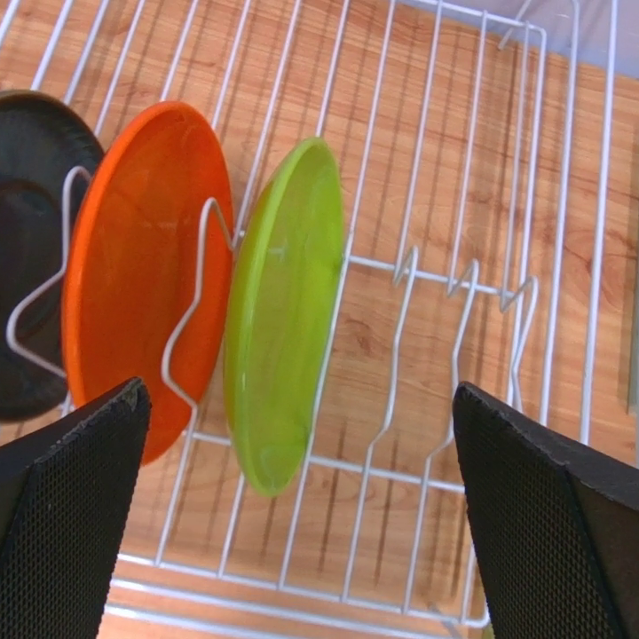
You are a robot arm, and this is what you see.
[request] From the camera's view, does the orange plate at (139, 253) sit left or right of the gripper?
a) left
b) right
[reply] a)
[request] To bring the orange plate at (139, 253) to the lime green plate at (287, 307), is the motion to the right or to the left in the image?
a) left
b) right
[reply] b)
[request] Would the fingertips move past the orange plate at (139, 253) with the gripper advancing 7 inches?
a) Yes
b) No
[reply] a)
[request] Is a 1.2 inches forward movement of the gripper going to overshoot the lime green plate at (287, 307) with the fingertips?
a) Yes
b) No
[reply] b)
